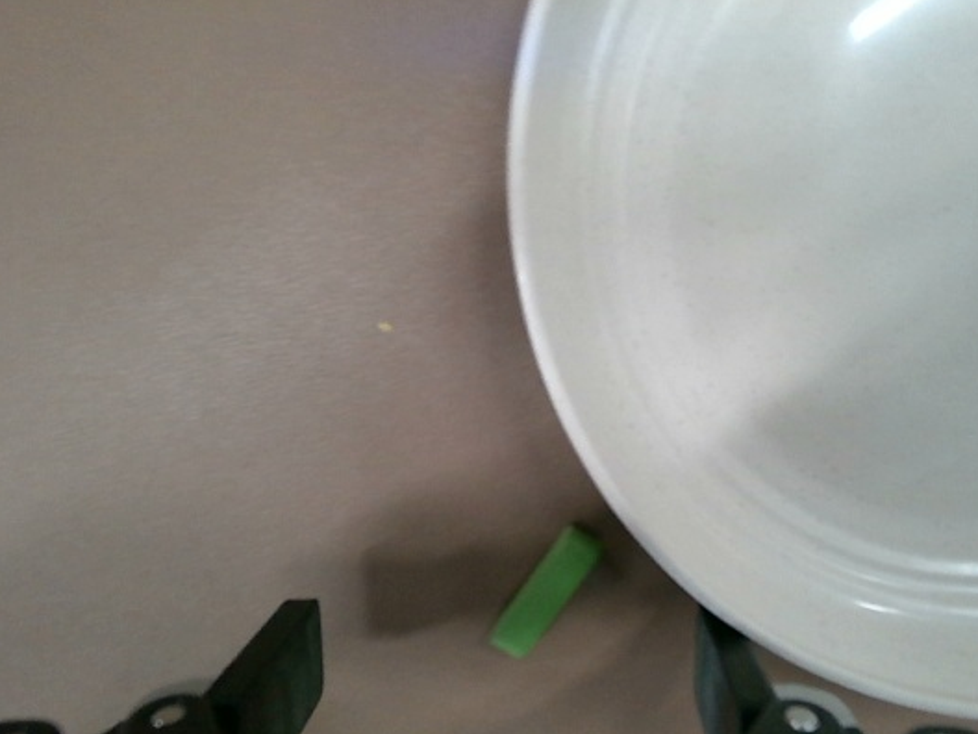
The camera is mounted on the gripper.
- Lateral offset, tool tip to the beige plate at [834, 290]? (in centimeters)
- 6.5 cm to the right.
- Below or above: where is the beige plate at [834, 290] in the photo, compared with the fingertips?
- Above.
